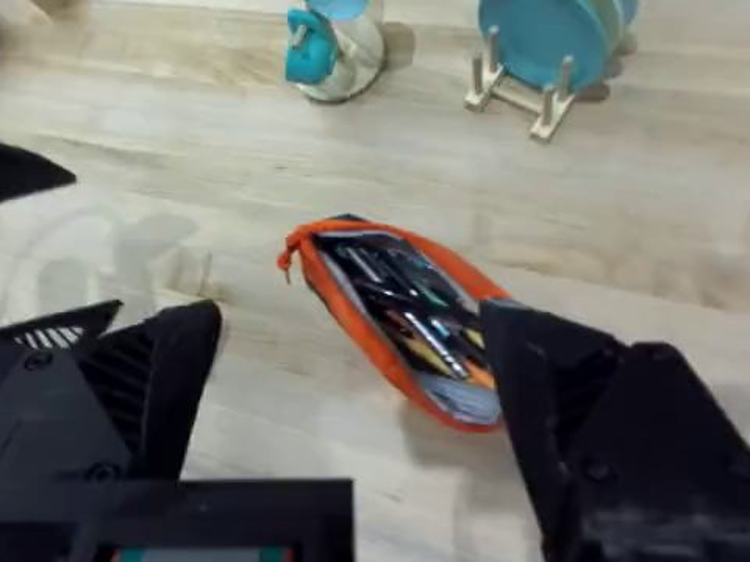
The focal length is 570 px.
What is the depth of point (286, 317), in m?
0.54
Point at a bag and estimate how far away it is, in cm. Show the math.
Position in the image: (346, 247)
Endpoints: (369, 358), (461, 258)
Span in the image = √((461 - 369)² + (358 - 258)²) = 136 px
Actual span ≈ 10.5 cm
Distance from the camera = focal length · actual span / span in the image = 570 · 10.5 / 136 = 44.0 cm
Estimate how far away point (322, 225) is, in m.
0.45
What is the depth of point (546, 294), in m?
0.48
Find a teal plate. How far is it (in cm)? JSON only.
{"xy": [550, 28], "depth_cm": 44.9}
